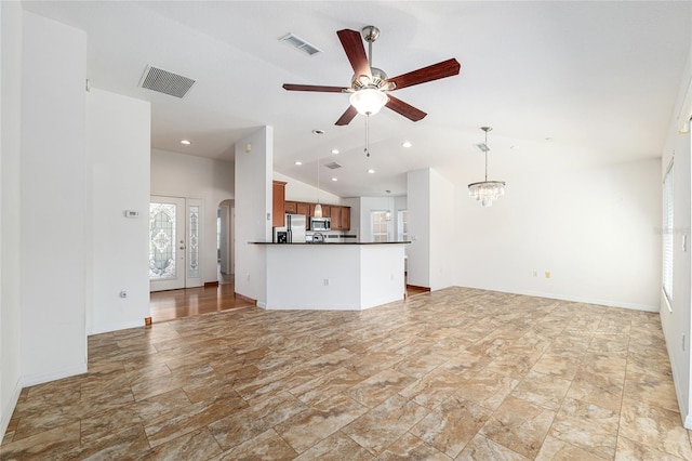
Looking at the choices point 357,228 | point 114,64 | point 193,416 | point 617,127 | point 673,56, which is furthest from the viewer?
point 357,228

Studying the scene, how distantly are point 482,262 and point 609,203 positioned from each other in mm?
2514

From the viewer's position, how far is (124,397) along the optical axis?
90.7 inches

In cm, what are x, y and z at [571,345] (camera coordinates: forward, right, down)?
(350, 256, 131)

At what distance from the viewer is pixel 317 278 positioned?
5035 mm

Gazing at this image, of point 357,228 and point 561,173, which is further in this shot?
point 357,228

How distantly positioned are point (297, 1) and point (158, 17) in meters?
1.24

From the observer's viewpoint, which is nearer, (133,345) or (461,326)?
(133,345)

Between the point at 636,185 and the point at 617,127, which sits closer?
the point at 617,127

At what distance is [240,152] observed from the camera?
570 cm

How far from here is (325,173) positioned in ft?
26.5

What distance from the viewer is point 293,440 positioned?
72.1 inches

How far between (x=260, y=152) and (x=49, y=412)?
401cm

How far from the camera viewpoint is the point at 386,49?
2695 millimetres

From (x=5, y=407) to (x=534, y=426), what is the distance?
3443mm

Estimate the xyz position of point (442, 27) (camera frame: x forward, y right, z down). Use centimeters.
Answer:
(239, 75, -158)

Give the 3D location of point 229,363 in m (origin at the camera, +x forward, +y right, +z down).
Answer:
(2.91, -1.10, 1.25)

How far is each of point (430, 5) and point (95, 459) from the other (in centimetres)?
349

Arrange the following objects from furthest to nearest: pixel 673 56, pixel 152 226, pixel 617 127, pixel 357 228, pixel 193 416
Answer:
1. pixel 357 228
2. pixel 152 226
3. pixel 617 127
4. pixel 673 56
5. pixel 193 416

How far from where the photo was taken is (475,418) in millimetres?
2088

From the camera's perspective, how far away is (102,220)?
375cm

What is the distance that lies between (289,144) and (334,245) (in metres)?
2.28

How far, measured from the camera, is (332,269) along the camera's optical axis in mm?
5035
